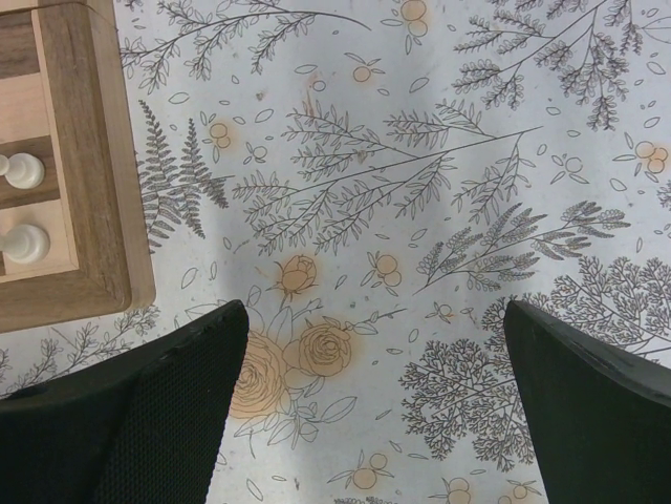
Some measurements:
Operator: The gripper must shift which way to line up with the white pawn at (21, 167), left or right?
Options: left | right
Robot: left
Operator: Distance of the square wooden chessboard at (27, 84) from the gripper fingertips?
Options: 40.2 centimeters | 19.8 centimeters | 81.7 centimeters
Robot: 19.8 centimeters
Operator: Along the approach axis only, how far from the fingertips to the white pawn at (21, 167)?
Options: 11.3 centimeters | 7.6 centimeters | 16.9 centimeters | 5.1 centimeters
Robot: 7.6 centimeters
